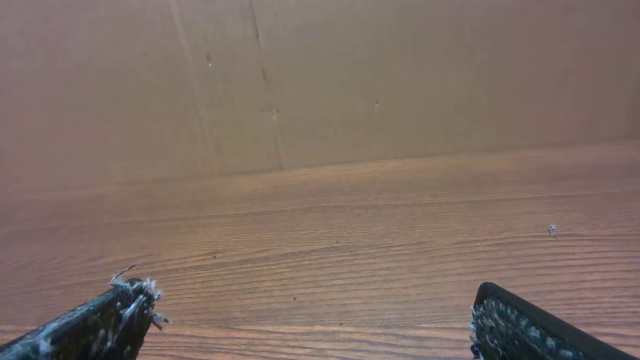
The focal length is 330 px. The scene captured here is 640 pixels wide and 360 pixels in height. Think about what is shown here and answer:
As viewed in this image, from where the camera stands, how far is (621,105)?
0.536 m

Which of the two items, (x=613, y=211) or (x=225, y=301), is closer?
(x=225, y=301)

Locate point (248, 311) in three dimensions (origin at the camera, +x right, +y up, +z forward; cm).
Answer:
(-7.1, -13.7, 33.3)

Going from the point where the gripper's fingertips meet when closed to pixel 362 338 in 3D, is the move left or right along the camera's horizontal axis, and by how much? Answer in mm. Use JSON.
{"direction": "right", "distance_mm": 40}

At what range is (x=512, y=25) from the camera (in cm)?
50.3

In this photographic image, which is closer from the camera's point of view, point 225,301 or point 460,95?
point 225,301

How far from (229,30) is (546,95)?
55.1 centimetres

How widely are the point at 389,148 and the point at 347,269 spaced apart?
312mm

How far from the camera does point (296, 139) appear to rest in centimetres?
63.0

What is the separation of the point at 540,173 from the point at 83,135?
864 mm

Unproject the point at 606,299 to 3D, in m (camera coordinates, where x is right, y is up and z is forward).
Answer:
(0.255, -0.107, 0.284)

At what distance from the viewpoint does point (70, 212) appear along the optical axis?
62.6 centimetres

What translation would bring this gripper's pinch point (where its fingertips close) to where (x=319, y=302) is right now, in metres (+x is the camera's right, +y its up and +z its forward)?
(0.003, -0.092, 0.235)

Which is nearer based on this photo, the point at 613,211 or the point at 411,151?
the point at 613,211

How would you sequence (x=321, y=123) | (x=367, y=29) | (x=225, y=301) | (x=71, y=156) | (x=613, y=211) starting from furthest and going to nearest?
(x=71, y=156), (x=321, y=123), (x=367, y=29), (x=613, y=211), (x=225, y=301)

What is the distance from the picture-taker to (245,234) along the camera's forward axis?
46.4cm

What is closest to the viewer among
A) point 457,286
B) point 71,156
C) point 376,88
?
point 457,286

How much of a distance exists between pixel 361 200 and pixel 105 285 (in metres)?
0.364

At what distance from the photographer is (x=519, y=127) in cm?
57.1

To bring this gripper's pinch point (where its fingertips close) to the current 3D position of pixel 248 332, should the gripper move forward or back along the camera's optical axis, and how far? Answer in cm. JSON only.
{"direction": "forward", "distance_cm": 21.5}

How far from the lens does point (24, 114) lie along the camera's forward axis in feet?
2.226

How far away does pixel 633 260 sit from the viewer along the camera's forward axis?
318 mm

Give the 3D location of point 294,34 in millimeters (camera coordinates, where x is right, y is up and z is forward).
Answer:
(-38, 244, 548)

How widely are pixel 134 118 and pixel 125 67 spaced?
0.099 m

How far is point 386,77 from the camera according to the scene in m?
0.560

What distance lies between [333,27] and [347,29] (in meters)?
0.023

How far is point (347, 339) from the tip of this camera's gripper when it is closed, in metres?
0.223
